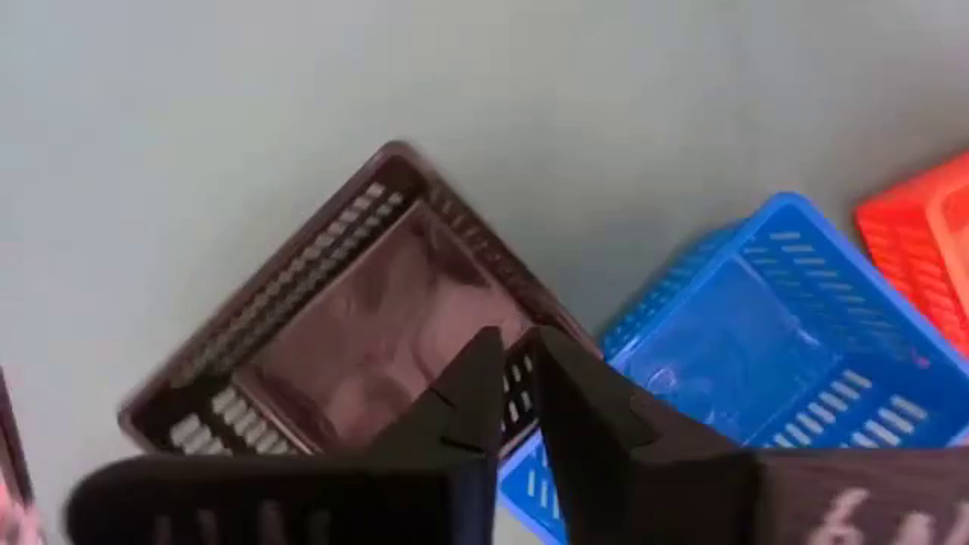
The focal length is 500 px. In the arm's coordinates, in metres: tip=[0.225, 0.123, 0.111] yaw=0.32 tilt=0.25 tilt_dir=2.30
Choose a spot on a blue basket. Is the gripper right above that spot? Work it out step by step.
Blue basket: pixel (757, 348)
Spot straight below the gripper: (531, 276)
Gap right in the image ≈ 0.107 m
Gap up in the image ≈ -0.033 m
Image right, in the arm's axes = (cos(yaw), sin(yaw)) = (cos(0.32), sin(0.32)) = (0.949, 0.315)
Image up, in the arm's axes = (-sin(yaw), cos(yaw)) = (-0.315, 0.949)
Move = gap right * image right + gap up * image up = 0.107 * (0.949, 0.315) + (-0.033) * (-0.315, 0.949) = (0.112, 0.002) m
Target = tip + move = (0.225, 0.123) + (0.112, 0.002) = (0.337, 0.125) m
Length of the move = sqrt(0.112^2 + 0.002^2) = 0.112 m
Lined up (within 0.02 m)? 0.112 >= 0.02, so no
